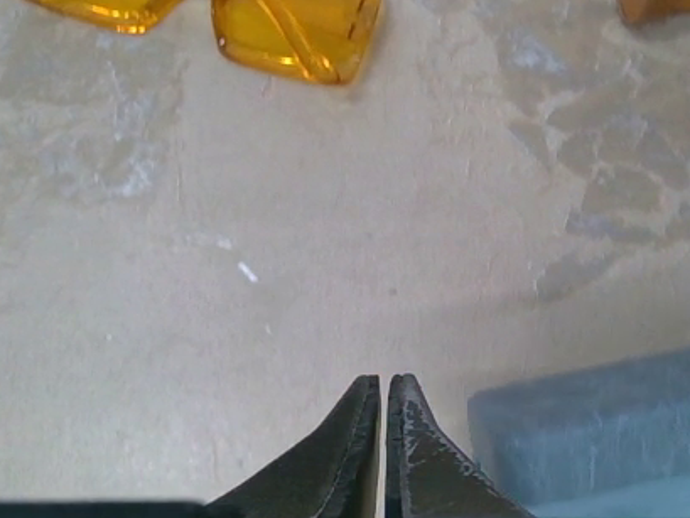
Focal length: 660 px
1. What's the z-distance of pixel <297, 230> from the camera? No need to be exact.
25 centimeters
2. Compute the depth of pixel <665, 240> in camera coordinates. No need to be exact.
23 centimeters
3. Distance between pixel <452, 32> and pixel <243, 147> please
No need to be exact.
9 centimeters
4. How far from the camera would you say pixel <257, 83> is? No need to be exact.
26 centimeters
